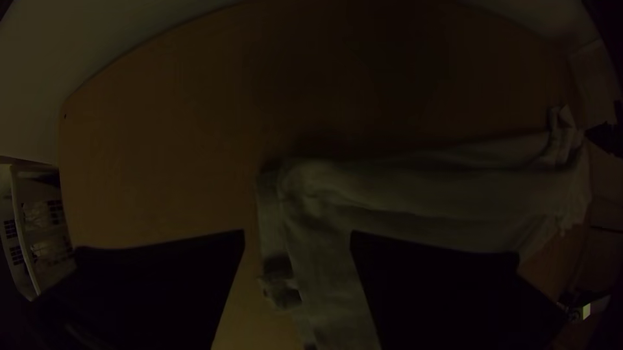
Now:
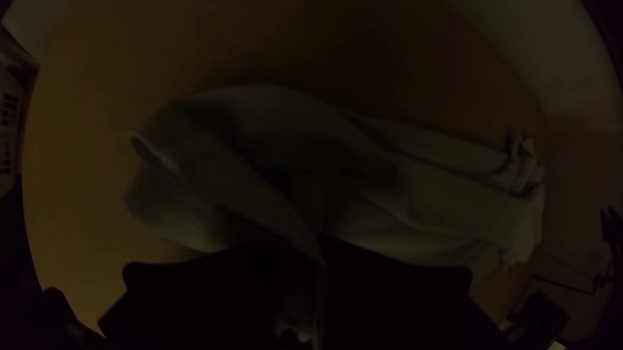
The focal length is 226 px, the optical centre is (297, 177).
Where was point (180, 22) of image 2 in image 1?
[124, 178]
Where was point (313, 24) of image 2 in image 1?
[197, 143]
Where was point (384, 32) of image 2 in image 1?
[265, 107]
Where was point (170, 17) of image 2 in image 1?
[117, 175]
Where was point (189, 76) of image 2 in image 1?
[142, 219]
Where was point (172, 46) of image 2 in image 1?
[127, 199]
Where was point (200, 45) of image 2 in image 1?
[139, 195]
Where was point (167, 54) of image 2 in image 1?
[127, 205]
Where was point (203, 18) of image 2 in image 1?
[133, 172]
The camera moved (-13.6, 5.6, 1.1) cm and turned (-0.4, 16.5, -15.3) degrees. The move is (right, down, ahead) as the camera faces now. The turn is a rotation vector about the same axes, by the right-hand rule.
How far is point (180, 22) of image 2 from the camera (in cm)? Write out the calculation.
Same point in image 1: (124, 178)
Lens distortion: too large to triangulate
Depth ≈ 11.3 cm
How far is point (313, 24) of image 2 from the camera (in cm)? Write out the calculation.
Same point in image 1: (197, 143)
Lens distortion: too large to triangulate
Depth ≈ 13.9 cm
